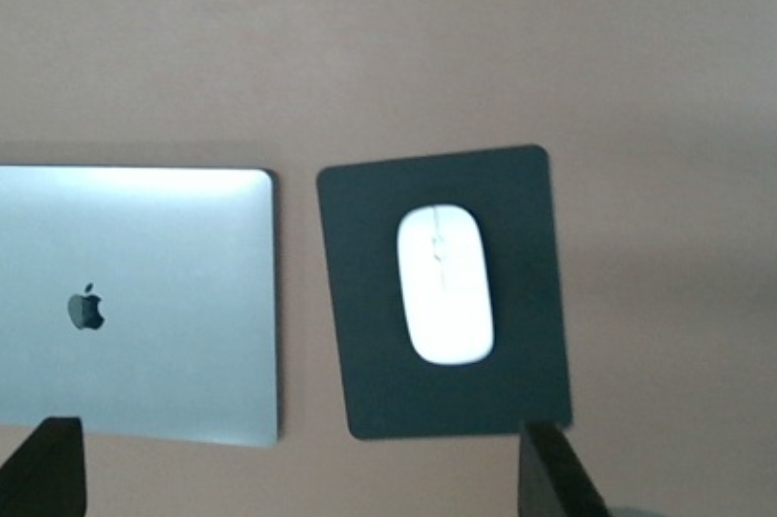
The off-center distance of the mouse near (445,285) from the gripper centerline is 7.7 cm to the right.
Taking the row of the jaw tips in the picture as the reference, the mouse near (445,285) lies above it.
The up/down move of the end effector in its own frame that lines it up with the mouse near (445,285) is 4.1 cm down.
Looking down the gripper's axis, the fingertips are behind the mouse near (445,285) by 34.4 cm.
